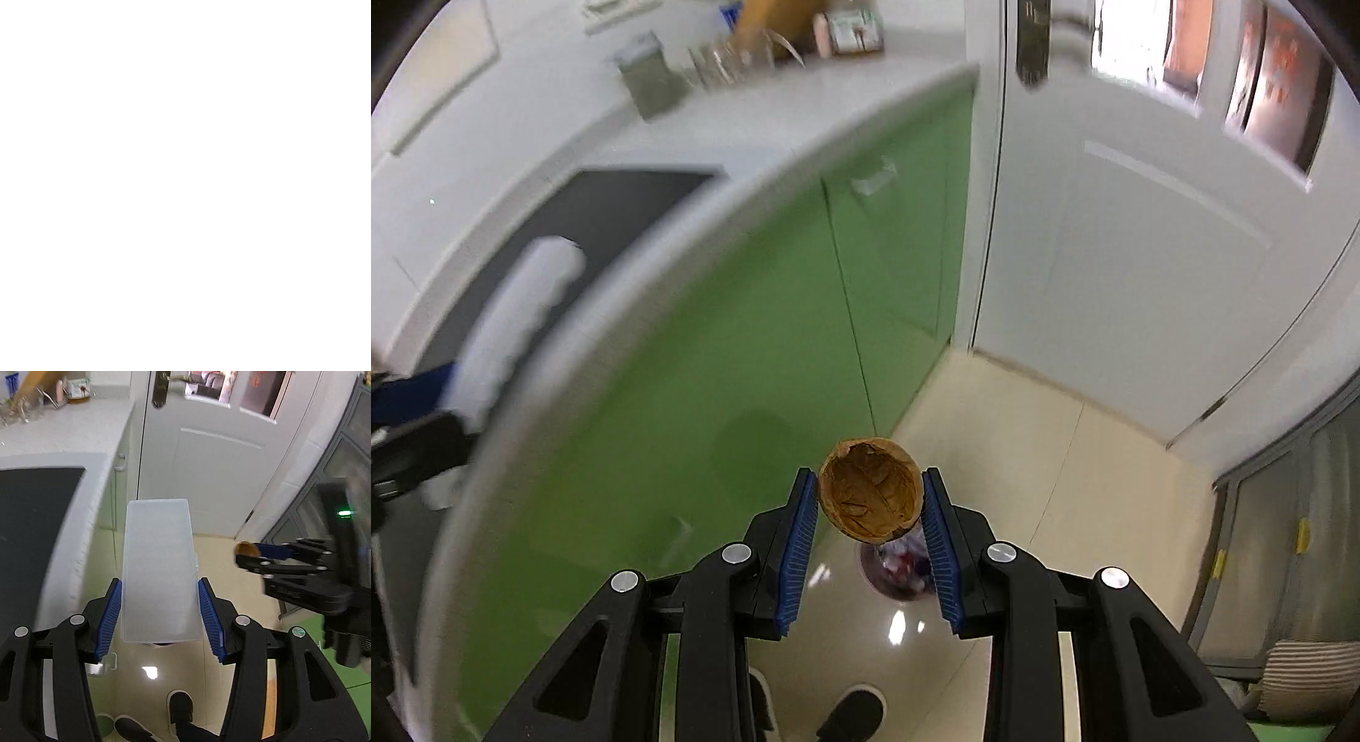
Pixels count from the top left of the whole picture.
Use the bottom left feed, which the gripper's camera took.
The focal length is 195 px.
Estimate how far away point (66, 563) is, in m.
0.20
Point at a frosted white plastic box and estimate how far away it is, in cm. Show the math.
Pixel: (158, 564)
Edge pixels: (122, 572), (197, 570)
Apparent size = √((197 - 122)² + (572 - 570)²) = 75 px
Real size ≈ 4.9 cm
Depth = focal length · real size / apparent size = 195 · 4.9 / 75 = 12.7 cm
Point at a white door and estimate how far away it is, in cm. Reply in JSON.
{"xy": [222, 434], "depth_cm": 73.1}
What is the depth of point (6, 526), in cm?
21.1
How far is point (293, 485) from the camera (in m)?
0.92
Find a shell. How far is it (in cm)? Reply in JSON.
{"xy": [246, 549], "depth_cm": 23.9}
